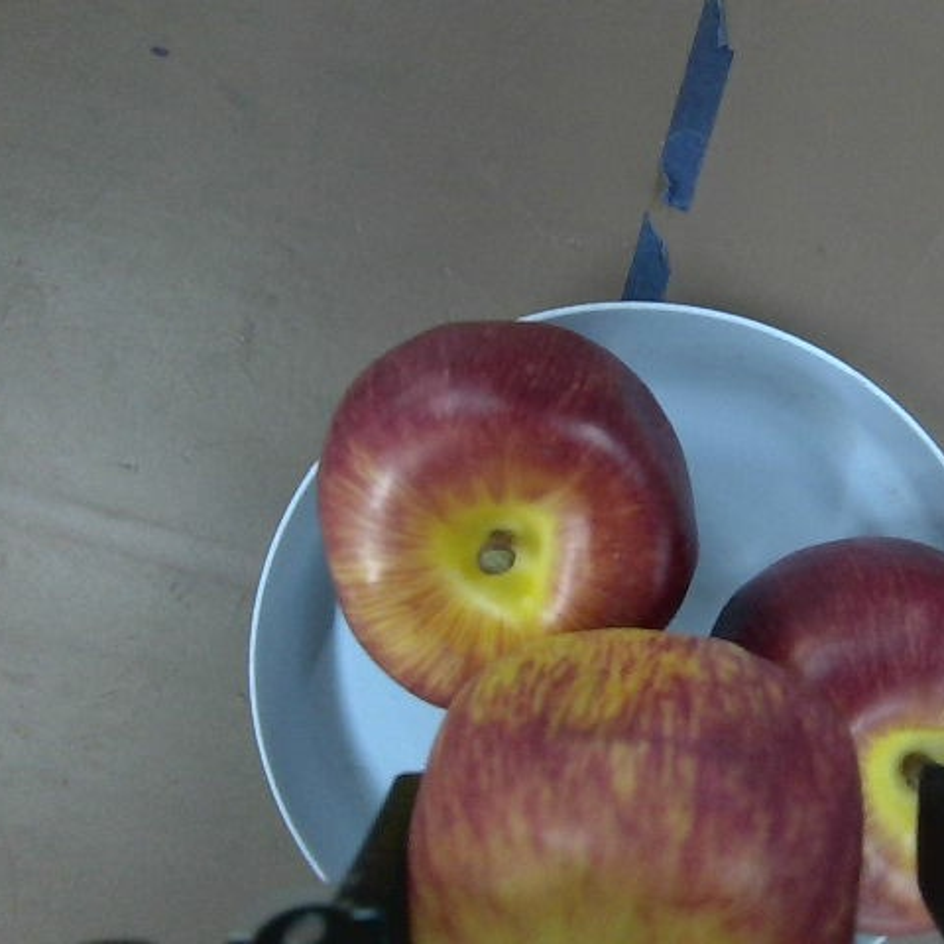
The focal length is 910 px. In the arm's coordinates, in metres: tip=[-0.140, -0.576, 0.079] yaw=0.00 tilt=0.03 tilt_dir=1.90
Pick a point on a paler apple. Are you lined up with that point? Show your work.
Paler apple: pixel (634, 785)
Spot straight below the gripper: (658, 666)
Offset right in the image: about -0.008 m
Offset up in the image: about 0.021 m (measured parallel to the ground, though from here the point appears below the landing spot)
Image right, in the arm's axes = (cos(yaw), sin(yaw)) = (cos(0.00), sin(0.00)) = (1.000, 0.000)
Image up, in the arm's axes = (-sin(yaw), cos(yaw)) = (0.000, 1.000)
Move = offset right * image right + offset up * image up = -0.008 * (1.000, 0.000) + 0.021 * (0.000, 1.000) = (-0.008, 0.021) m
Target = tip + move = (-0.140, -0.576) + (-0.008, 0.021) = (-0.148, -0.555) m
Distance to move = sqrt((-0.008)^2 + 0.021^2) = 0.022 m
Lined up (within 0.02 m)? 0.022 >= 0.02, so no
